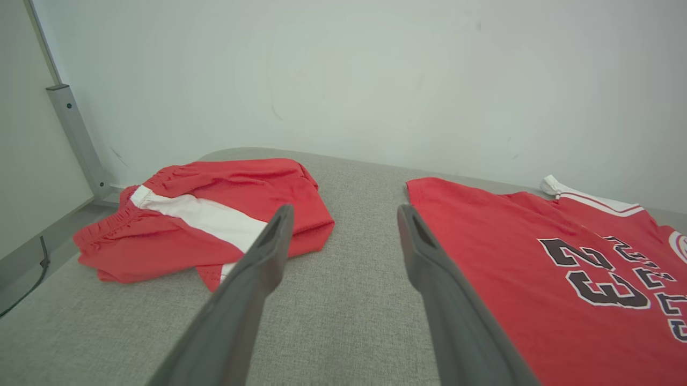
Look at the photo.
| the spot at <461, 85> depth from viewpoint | 53.3 centimetres. |
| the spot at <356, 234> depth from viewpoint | 27.8 centimetres. |
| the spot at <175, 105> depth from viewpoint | 60.0 centimetres. |
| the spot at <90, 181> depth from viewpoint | 66.8 centimetres. |
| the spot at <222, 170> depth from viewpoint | 28.7 centimetres. |
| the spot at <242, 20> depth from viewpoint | 50.5 centimetres. |
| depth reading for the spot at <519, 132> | 57.1 centimetres. |
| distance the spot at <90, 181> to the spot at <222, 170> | 65.0 centimetres. |
